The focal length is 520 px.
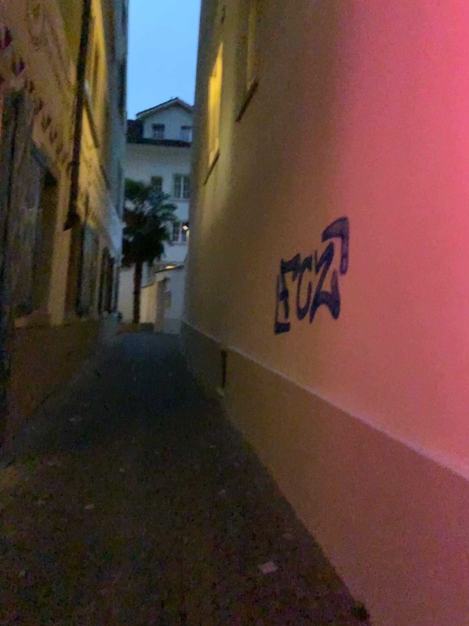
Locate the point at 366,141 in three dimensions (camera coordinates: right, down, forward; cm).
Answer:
(65, -80, 253)

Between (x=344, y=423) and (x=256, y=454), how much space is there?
188 cm

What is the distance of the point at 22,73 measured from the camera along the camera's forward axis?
385 cm

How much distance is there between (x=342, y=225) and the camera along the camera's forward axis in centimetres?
279

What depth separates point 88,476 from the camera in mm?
3775

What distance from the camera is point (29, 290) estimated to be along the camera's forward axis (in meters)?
4.55

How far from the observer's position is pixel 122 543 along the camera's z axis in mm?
2818

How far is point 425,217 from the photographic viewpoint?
193 centimetres

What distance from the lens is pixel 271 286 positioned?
420 cm

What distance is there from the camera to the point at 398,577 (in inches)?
76.3

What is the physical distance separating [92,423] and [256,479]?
6.42ft

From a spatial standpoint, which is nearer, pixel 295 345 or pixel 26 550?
pixel 26 550

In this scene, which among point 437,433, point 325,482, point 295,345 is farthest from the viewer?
point 295,345

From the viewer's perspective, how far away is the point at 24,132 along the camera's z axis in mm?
3818

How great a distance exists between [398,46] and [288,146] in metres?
1.72

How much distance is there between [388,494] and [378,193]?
1.30m

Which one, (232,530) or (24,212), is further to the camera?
(24,212)

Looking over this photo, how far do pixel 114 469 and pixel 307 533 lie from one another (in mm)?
1695

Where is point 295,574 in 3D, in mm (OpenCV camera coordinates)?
(302, 1304, 2514)

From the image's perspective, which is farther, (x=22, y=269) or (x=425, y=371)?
(x=22, y=269)

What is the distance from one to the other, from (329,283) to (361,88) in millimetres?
1027

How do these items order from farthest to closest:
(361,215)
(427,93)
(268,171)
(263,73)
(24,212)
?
(263,73), (268,171), (24,212), (361,215), (427,93)

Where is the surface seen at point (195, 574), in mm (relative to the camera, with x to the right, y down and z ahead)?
(-186, 1309, 2523)
